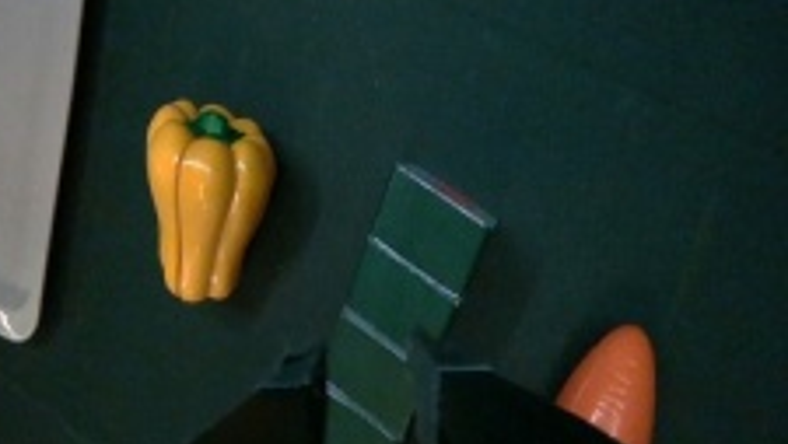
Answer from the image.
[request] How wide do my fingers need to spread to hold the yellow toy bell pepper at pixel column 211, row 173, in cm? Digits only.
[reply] 4.3
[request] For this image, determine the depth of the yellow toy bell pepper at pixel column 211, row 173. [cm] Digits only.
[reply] 20.2
